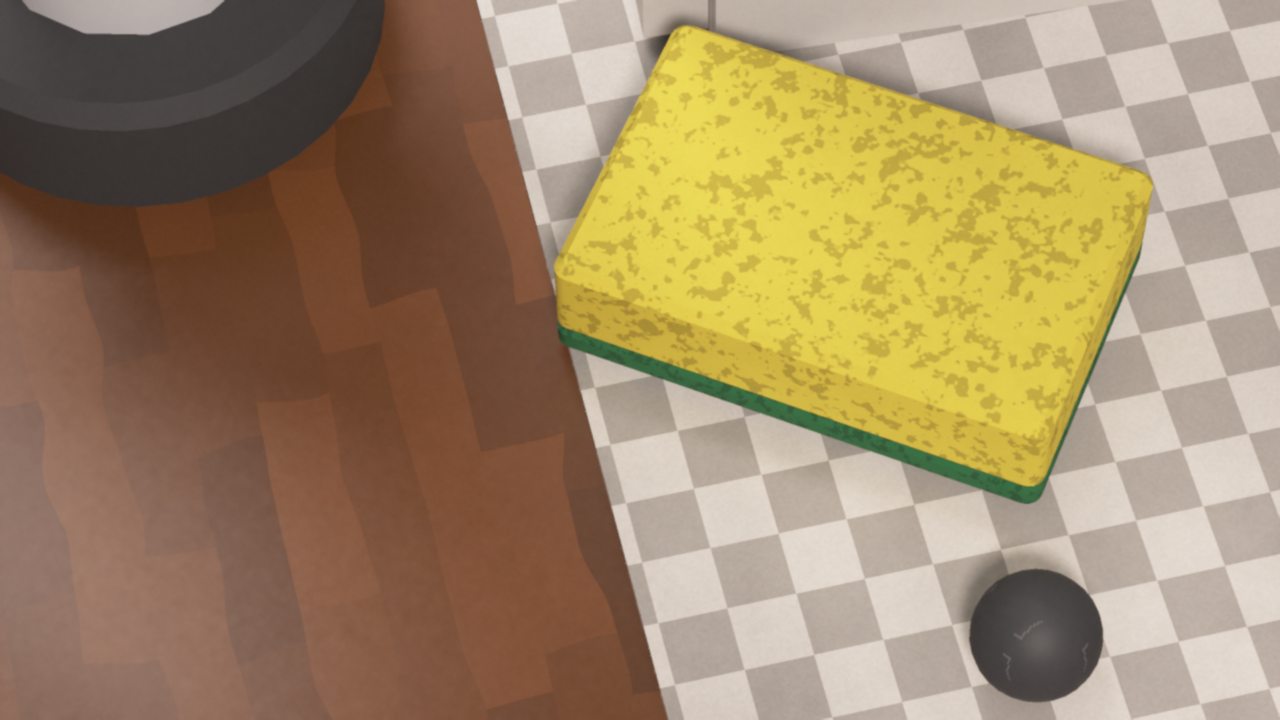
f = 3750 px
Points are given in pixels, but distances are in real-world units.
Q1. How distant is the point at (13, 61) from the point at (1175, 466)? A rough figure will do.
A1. 248 mm

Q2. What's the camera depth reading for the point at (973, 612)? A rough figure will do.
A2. 711 mm

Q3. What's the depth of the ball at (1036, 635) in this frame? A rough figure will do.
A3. 698 mm

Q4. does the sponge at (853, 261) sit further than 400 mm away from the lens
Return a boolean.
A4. true

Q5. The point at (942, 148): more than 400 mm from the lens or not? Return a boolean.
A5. true

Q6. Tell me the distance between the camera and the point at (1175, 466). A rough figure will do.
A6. 745 mm

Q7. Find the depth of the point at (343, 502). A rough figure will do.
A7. 746 mm

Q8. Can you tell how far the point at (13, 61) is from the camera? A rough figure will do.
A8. 761 mm

